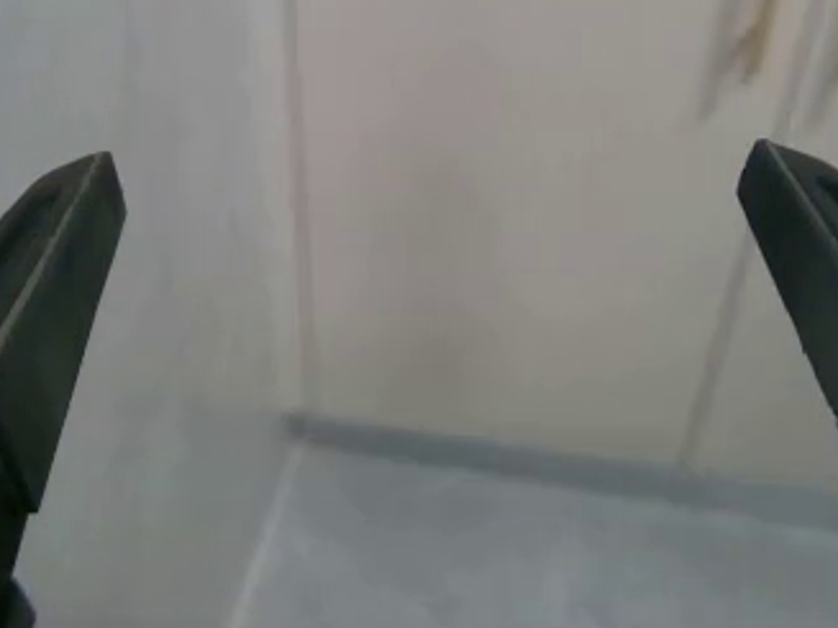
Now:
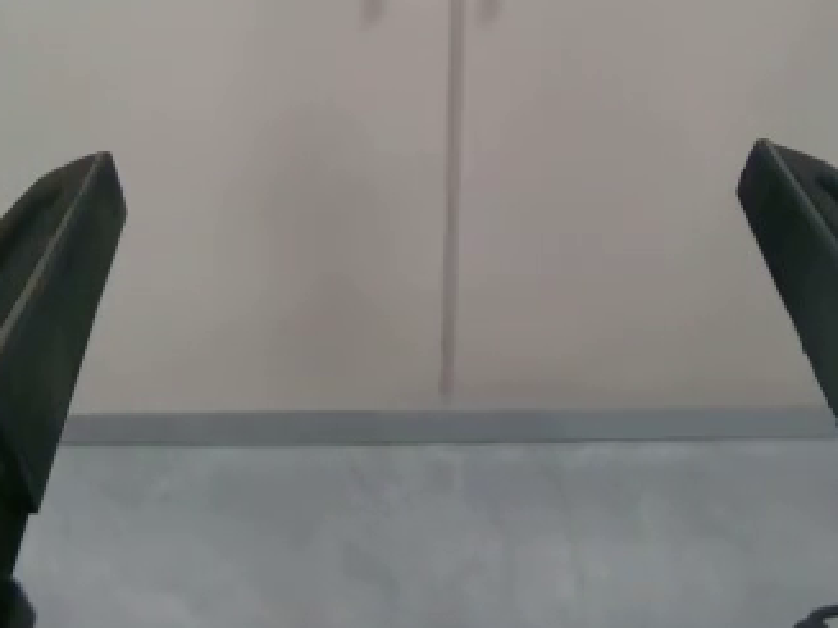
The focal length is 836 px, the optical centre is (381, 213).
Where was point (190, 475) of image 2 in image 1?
[433, 490]
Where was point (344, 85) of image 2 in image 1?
[665, 168]
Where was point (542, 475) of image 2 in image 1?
[767, 539]
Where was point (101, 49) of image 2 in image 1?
[455, 116]
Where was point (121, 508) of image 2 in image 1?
[373, 511]
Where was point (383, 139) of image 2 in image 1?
[688, 218]
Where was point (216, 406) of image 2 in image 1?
[471, 432]
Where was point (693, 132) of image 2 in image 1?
out of view
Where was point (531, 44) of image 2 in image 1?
out of view
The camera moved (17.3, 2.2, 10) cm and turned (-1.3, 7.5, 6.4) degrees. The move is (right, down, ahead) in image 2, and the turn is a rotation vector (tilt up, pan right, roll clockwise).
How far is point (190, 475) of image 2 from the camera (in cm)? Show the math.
In image 1: (433, 490)
Lens distortion: small
Without the rotation = (433, 490) rotated by (1.3, -7.5, -6.4) degrees = (353, 467)
Parallax in x = 353 - 190 = 163 px
Pixels from centre = 353 - 381 = -28 px
Depth = (focal length * move right - pixels from centre * move ahead) / parallax = (836 * 17.3 - (-28) * 10) / 163 = (14462.8 - (-280)) / 163 = 14742.8 / 163 = 90.4 cm
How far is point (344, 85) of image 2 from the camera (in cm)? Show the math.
In image 1: (665, 168)
Lens distortion: small
Without the rotation = (665, 168) rotated by (1.3, -7.5, -6.4) degrees = (541, 126)
Parallax in x = 541 - 344 = 197 px
Pixels from centre = 541 - 381 = 160 px
Depth = (focal length * move right - pixels from centre * move ahead) / parallax = (836 * 17.3 - 160 * 10) / 197 = (14462.8 - 1600) / 197 = 12862.8 / 197 = 65.3 cm
